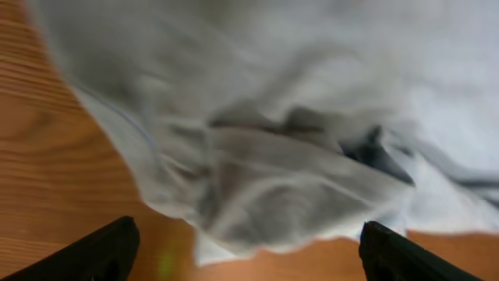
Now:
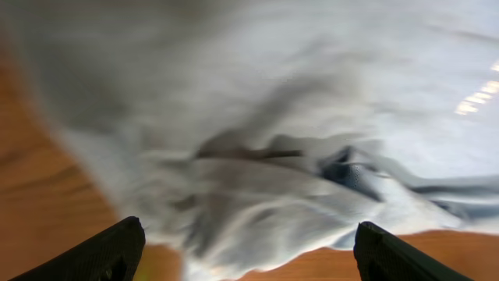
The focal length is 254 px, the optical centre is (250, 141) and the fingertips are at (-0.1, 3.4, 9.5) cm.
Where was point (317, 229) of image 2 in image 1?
[336, 211]
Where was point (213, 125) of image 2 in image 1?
[228, 92]
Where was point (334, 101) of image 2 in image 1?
[359, 70]
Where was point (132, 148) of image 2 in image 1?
[145, 113]
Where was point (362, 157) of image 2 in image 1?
[393, 137]
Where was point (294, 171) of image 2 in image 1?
[311, 145]
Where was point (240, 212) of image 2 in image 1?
[251, 185]
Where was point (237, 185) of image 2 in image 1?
[249, 157]
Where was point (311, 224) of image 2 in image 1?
[330, 205]
